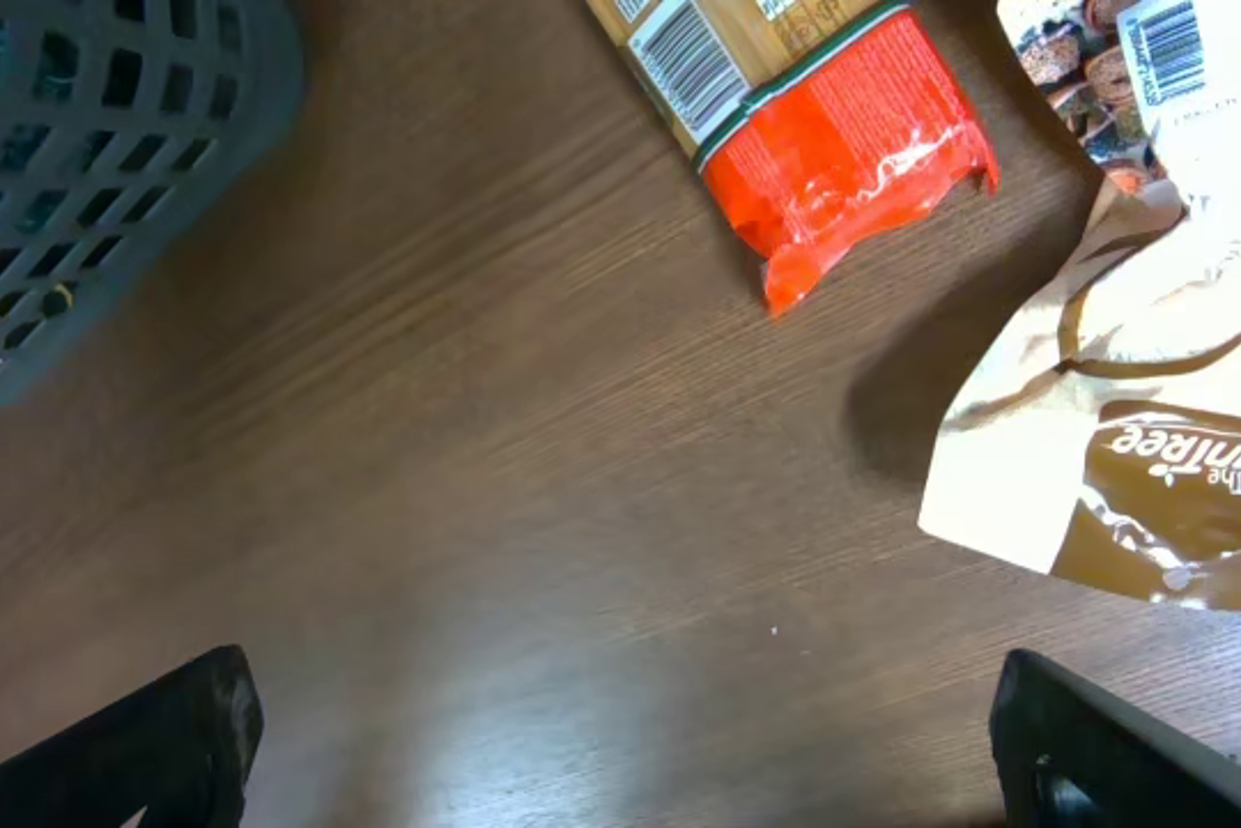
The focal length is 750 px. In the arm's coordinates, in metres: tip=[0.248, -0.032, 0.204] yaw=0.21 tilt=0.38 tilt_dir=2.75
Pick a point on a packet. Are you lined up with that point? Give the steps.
Packet: pixel (805, 93)
Going straight down, the gripper lands at: (799, 390)
Gap right in the picture ~ 0.001 m
Gap up in the picture ~ 0.103 m
Picture right, in the arm's axes = (cos(yaw), sin(yaw)) = (cos(0.21), sin(0.21)) = (0.978, 0.208)
Picture up, in the arm's axes = (-sin(yaw), cos(yaw)) = (-0.208, 0.978)
Move = gap right * picture right + gap up * picture up = 0.001 * (0.978, 0.208) + 0.103 * (-0.208, 0.978) = (-0.020, 0.101) m
New position = tip + move = (0.248, -0.032) + (-0.020, 0.101) = (0.228, 0.069) m
Length of the move = sqrt((-0.020)**2 + 0.101**2) = 0.103 m
Lined up (within 0.02 m)? 0.103 >= 0.02, so no
